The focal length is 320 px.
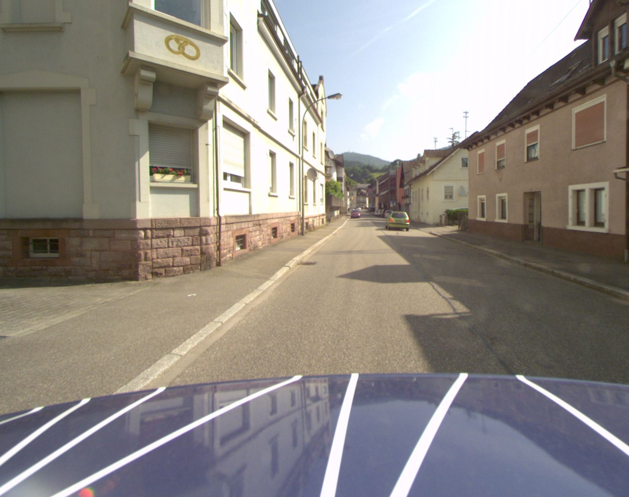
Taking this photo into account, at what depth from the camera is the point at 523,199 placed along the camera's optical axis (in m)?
12.9

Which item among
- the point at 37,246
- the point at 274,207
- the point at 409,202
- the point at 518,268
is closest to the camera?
the point at 37,246

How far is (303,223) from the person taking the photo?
59.6 feet

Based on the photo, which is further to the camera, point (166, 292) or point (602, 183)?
point (602, 183)

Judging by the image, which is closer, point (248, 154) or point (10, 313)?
point (10, 313)

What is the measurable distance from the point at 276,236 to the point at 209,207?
6027 mm

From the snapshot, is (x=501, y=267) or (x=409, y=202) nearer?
(x=501, y=267)

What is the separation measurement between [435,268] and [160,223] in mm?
7117

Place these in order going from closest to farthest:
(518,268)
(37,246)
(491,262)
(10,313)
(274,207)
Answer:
(10,313) < (37,246) < (518,268) < (491,262) < (274,207)

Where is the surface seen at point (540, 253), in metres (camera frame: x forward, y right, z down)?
(10.71, 8.19, 0.22)

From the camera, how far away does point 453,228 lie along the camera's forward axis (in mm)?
23781

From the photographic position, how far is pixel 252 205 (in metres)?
11.1

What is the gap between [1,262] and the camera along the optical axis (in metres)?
7.83

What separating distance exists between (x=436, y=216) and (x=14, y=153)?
1140 inches

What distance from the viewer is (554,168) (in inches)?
415

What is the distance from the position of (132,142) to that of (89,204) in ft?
5.29

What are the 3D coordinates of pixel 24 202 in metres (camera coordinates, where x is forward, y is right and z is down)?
(7.85, -6.22, -1.07)

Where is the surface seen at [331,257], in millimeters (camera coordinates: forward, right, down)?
(11608, 687, 277)

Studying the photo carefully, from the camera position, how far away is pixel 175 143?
7898mm

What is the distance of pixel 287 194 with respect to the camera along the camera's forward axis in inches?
624

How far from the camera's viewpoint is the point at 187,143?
8.04 m

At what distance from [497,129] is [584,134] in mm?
5465

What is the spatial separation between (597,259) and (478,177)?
10.1 metres
